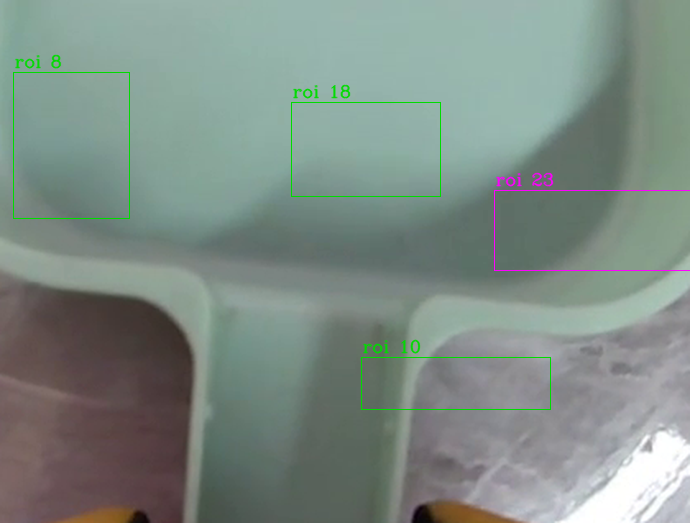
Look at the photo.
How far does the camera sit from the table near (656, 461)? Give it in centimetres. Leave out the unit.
12.4
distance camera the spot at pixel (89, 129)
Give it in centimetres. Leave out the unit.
11.3
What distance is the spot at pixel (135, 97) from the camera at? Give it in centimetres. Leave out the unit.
11.4
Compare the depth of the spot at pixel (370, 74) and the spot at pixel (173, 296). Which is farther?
spot at pixel (370, 74)
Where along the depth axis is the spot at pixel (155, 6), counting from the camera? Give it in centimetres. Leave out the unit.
11.5
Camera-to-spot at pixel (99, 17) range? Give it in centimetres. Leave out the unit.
11.4
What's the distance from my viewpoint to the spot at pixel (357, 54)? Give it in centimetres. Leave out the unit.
11.8
